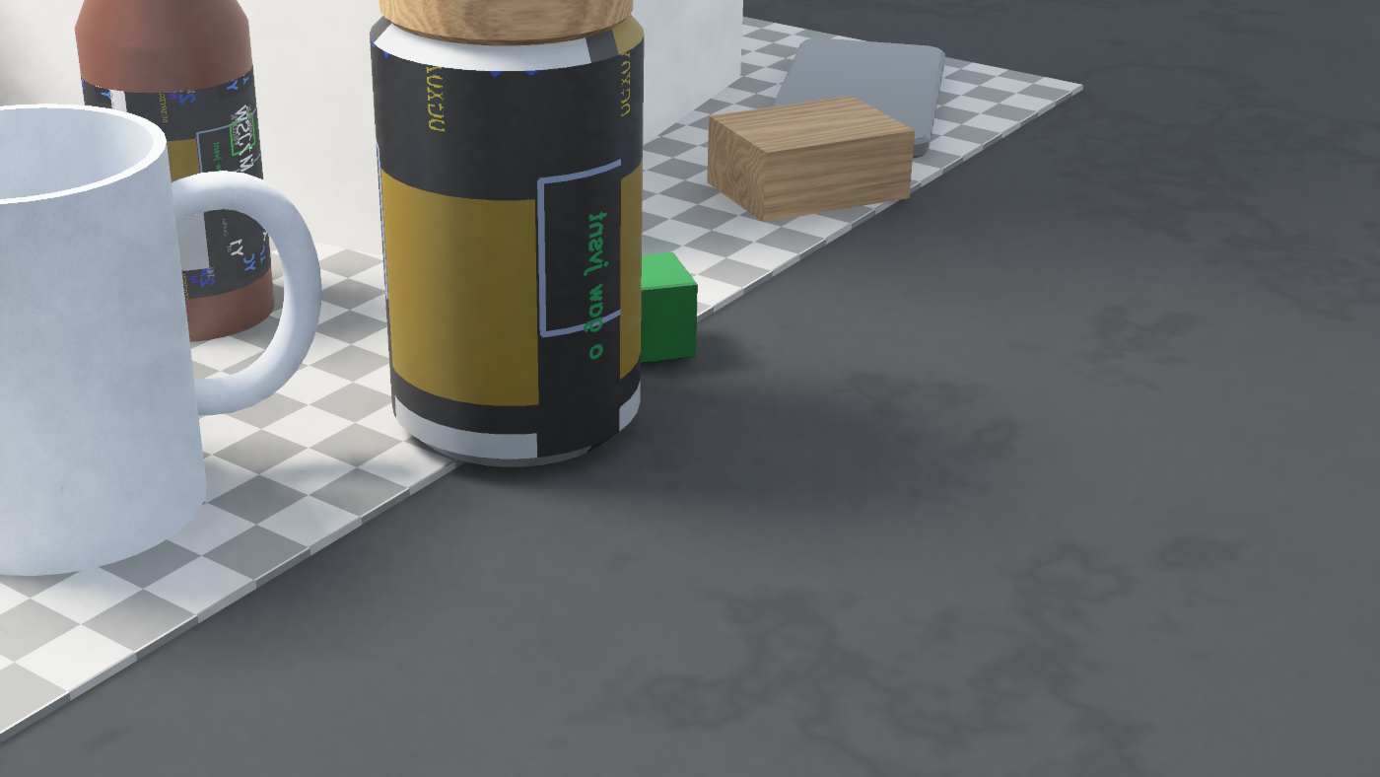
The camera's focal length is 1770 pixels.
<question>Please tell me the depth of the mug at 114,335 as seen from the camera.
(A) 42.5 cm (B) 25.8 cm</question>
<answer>(A) 42.5 cm</answer>
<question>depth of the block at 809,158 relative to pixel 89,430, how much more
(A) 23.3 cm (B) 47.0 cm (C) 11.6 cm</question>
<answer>(A) 23.3 cm</answer>
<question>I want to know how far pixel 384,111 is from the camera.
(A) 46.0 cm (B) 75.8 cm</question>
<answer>(A) 46.0 cm</answer>
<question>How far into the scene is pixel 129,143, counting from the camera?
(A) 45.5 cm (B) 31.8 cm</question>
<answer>(A) 45.5 cm</answer>
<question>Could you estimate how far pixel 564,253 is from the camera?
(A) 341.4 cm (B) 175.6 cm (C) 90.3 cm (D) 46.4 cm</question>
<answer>(D) 46.4 cm</answer>
